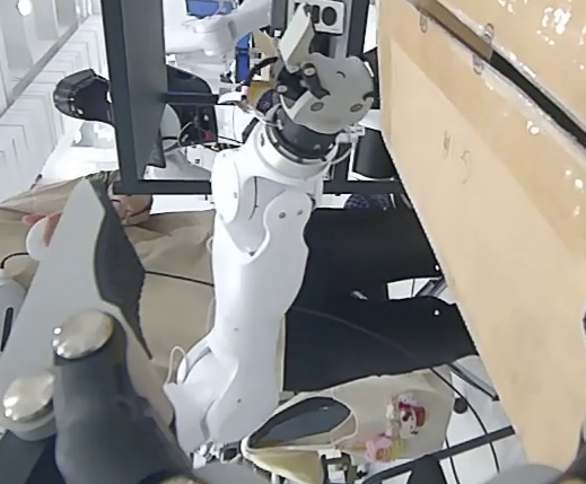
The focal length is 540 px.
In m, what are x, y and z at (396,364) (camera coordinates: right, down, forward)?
(0.194, 0.239, 1.086)

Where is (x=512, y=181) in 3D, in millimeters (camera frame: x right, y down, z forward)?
(76, -18, 186)

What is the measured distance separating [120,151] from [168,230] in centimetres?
29.2

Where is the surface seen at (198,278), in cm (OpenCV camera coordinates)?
(-16.2, 6.6, 103.6)

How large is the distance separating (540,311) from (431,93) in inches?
5.73

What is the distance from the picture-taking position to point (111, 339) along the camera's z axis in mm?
84

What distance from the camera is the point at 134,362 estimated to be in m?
0.084

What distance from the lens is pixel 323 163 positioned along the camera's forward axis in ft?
1.717

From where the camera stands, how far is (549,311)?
6.79 inches

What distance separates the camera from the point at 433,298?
1.126 metres

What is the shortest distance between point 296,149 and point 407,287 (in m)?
0.716

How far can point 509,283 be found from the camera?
0.204 meters

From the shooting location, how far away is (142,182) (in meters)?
0.899

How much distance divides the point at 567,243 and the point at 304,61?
30.6 centimetres

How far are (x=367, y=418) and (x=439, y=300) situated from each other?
437mm

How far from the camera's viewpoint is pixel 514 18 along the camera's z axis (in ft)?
0.566

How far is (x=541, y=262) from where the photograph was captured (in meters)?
0.174

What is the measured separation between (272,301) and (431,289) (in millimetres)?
602
